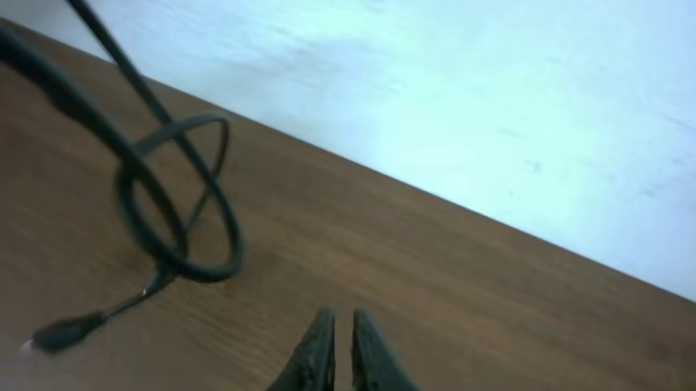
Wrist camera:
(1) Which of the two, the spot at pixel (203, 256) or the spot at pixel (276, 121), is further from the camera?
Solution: spot at pixel (276, 121)
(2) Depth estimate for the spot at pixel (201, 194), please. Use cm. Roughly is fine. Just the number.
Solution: 40
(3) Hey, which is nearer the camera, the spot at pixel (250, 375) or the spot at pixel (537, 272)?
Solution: spot at pixel (250, 375)
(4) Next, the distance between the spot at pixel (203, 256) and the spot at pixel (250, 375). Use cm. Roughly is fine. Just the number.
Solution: 13
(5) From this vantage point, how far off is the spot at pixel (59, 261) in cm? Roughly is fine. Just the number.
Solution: 35
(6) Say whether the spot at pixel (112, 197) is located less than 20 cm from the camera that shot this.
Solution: nope
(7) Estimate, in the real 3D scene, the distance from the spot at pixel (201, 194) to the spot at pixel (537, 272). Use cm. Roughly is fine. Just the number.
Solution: 38
